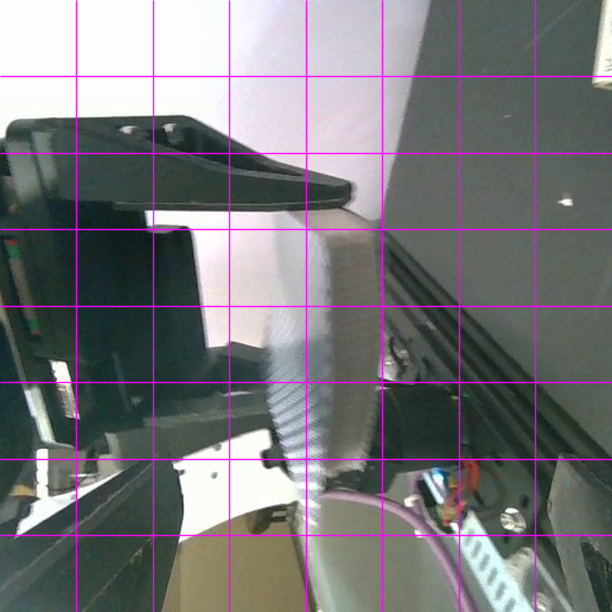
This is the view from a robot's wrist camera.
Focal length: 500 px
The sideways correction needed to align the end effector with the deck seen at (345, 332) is 4 millimetres to the left.
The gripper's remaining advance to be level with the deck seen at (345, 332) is 24 millimetres.
